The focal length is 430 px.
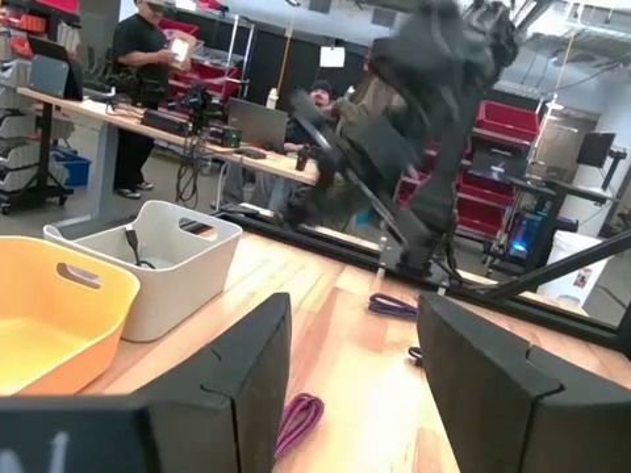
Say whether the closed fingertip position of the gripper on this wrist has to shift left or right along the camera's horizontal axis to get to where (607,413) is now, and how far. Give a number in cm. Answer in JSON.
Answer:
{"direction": "right", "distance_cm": 2.2}

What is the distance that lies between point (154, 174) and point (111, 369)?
360.9 cm

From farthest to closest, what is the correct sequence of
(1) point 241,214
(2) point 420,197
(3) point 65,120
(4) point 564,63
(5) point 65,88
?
(4) point 564,63 > (3) point 65,120 > (5) point 65,88 > (1) point 241,214 > (2) point 420,197

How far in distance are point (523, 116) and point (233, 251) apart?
169.79 inches

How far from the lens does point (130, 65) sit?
2854 millimetres

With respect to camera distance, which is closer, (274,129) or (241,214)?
(241,214)

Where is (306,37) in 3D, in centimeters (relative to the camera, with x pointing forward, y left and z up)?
(484.1, 9.8, 226.7)

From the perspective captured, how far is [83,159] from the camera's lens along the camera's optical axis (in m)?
3.208

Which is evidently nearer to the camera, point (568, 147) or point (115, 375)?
point (115, 375)

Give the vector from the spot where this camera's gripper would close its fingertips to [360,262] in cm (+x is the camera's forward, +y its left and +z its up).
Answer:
(66.0, -7.1, -2.6)

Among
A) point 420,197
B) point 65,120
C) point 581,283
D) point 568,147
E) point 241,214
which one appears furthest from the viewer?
point 568,147

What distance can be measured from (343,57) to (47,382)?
192.94 inches

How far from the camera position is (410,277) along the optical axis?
0.738 metres

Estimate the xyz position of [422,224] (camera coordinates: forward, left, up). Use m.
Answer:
(0.723, -0.182, 0.021)

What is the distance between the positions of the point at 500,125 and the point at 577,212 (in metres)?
1.107

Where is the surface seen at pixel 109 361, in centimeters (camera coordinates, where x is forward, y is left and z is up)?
(34.2, 16.6, -10.2)

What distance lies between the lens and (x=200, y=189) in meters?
3.347

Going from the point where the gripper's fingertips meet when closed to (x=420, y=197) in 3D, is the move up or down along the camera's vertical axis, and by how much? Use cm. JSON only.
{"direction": "up", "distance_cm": 8.5}

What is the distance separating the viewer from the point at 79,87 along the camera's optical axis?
2.369 meters

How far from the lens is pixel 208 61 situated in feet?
15.694

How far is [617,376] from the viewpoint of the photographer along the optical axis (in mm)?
599

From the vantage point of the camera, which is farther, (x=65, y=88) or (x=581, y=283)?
(x=581, y=283)

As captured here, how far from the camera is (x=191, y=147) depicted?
2.073 meters

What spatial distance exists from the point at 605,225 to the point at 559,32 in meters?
2.073

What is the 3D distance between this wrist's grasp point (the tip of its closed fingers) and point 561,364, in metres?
0.051

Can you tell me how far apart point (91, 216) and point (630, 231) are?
2937 mm

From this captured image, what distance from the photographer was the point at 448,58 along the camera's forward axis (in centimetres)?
35.0
